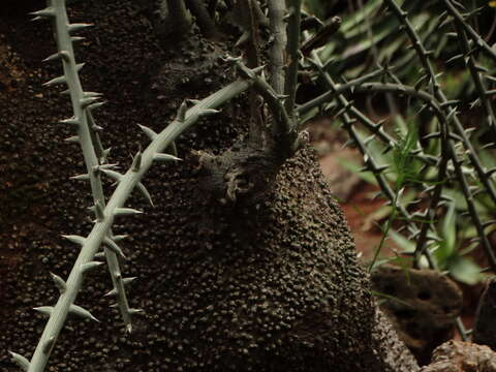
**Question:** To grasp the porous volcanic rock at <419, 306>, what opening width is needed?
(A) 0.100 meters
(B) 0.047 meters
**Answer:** (A) 0.100 meters

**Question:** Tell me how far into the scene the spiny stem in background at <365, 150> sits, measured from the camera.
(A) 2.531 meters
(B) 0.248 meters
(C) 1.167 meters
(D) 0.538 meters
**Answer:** (C) 1.167 meters

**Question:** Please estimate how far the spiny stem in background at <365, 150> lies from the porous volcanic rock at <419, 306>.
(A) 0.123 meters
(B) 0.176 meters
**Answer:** (B) 0.176 meters

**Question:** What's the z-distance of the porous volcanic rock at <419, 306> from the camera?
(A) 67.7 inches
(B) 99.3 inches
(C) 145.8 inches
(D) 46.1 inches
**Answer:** (D) 46.1 inches

